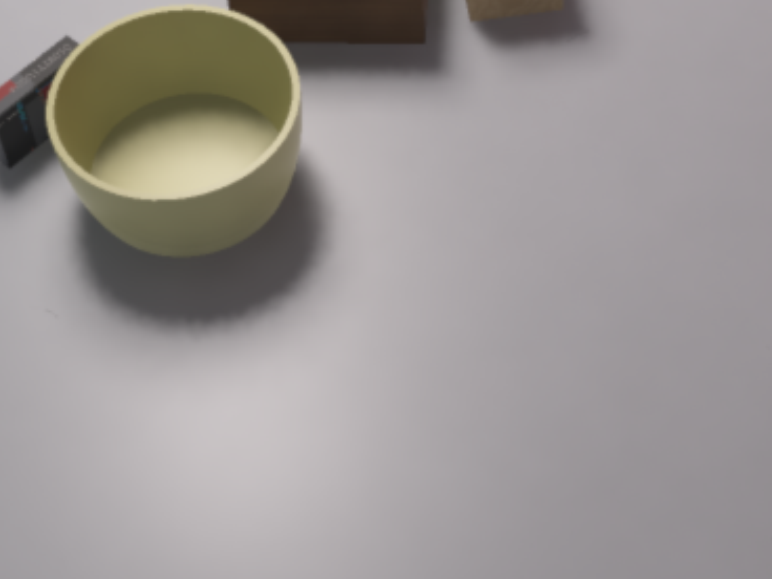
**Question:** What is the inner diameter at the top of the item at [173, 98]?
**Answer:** 10.6cm

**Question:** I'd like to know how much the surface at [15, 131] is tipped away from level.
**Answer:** 90 deg

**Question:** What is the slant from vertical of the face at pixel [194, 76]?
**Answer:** 16 deg

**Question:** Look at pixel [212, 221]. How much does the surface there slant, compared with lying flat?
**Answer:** 83 deg

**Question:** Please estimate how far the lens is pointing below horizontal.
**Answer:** 55 deg

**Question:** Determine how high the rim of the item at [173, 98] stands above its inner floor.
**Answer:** 5.0cm

